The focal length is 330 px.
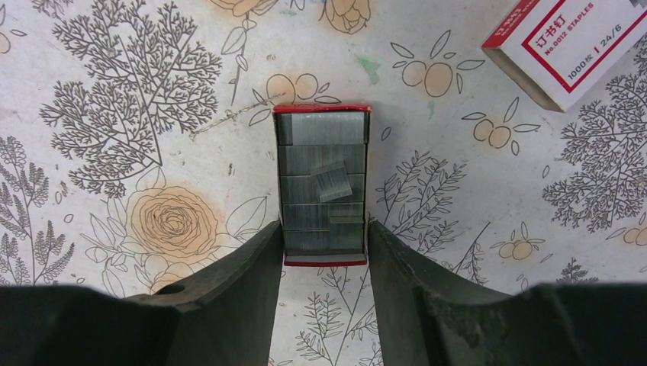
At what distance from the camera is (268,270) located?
4.43 inches

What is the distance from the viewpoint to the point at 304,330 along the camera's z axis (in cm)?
17.6

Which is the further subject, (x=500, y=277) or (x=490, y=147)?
(x=500, y=277)

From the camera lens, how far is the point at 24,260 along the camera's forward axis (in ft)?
0.51

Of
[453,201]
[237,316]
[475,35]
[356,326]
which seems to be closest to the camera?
[237,316]

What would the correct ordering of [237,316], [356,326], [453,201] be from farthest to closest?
1. [356,326]
2. [453,201]
3. [237,316]

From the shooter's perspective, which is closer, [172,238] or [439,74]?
[439,74]

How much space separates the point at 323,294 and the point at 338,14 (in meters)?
0.13

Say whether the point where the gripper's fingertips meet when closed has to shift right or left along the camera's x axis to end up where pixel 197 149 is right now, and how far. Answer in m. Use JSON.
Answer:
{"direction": "left", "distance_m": 0.052}

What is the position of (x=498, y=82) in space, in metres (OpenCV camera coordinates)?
(0.067, -0.041, 0.128)

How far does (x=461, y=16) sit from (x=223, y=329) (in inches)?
4.96

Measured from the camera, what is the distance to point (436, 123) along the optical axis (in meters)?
0.13

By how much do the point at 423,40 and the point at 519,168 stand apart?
7.0 cm

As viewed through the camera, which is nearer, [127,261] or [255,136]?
[255,136]

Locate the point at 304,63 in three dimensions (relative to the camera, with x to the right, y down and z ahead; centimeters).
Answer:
(-0.8, -4.6, 12.4)

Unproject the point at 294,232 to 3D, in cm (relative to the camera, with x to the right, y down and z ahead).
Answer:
(-1.4, 1.9, 13.8)

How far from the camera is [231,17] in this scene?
117 mm

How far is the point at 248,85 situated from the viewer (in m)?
0.13

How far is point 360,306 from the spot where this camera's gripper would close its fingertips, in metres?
0.05

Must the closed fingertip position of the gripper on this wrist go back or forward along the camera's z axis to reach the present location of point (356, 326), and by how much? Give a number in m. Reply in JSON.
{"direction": "forward", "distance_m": 0.026}

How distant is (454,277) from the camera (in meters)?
0.08

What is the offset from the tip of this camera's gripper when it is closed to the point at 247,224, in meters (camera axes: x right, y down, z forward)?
(-0.035, -0.001, 0.001)

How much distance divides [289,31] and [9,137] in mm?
121

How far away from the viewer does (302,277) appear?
6.38 inches

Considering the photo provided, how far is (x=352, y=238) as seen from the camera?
0.454 feet

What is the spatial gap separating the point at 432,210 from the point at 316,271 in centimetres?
6.2

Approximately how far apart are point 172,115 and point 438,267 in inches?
4.42
